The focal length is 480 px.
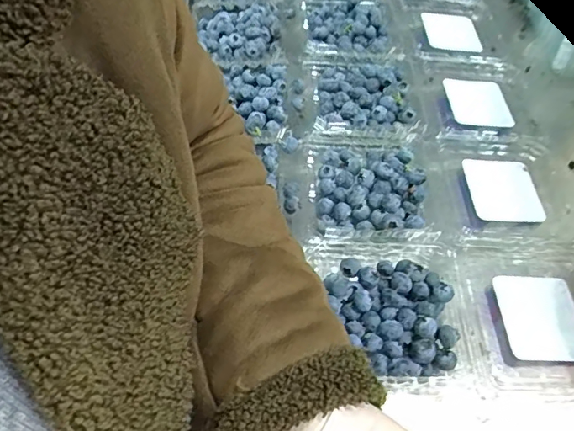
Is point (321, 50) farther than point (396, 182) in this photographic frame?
Yes

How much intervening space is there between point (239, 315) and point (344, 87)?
34.1cm

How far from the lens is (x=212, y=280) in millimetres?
256

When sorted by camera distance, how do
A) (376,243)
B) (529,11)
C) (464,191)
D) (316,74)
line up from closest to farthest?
(376,243) → (464,191) → (316,74) → (529,11)

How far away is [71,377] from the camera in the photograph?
0.488 ft

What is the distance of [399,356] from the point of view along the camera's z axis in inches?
13.60

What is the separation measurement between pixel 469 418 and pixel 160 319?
0.27 meters

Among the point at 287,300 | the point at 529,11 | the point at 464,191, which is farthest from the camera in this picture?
the point at 529,11

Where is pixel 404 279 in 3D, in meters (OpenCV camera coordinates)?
(0.091, 0.049, 0.369)

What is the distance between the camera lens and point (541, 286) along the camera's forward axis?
39.5 centimetres

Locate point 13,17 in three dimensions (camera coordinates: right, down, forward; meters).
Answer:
(-0.076, -0.055, 0.134)

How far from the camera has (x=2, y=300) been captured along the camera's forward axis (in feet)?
0.44

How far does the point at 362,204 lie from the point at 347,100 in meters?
0.12

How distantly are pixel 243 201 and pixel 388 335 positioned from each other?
0.508 feet

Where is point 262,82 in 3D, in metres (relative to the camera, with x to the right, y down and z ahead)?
(-0.026, -0.141, 0.513)

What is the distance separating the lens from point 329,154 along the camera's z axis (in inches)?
18.20

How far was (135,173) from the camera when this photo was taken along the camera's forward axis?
0.17m

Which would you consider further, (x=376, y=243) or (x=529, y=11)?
(x=529, y=11)

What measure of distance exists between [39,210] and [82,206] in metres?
0.01

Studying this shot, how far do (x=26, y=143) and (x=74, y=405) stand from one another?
0.08 meters

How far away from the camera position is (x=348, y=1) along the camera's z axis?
1.949ft

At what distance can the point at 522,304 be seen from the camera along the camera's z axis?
382 mm
